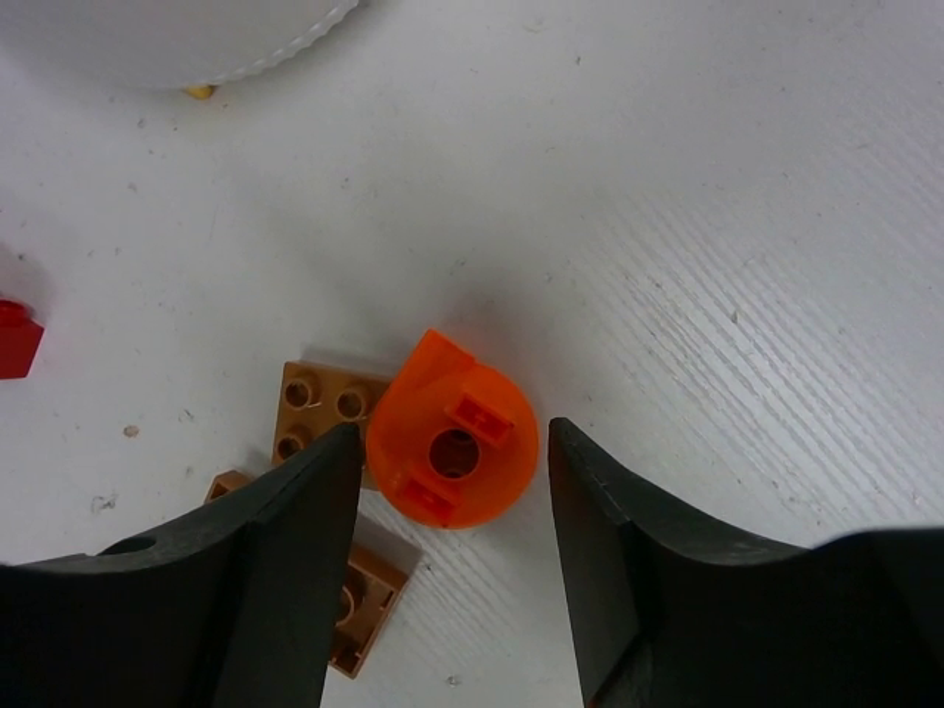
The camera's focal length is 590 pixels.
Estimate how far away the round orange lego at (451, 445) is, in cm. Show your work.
Actual span ~ 4.5 cm
Endpoints: (404, 514), (501, 373)
Span in pixels = sqrt((501 - 404)**2 + (514 - 373)**2) = 171 px
Depth = focal length * actual span / span in pixels = 590 * 4.5 / 171 = 15.5 cm
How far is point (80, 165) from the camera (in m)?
0.19
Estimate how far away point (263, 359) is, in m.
0.18
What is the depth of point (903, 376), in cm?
14.5
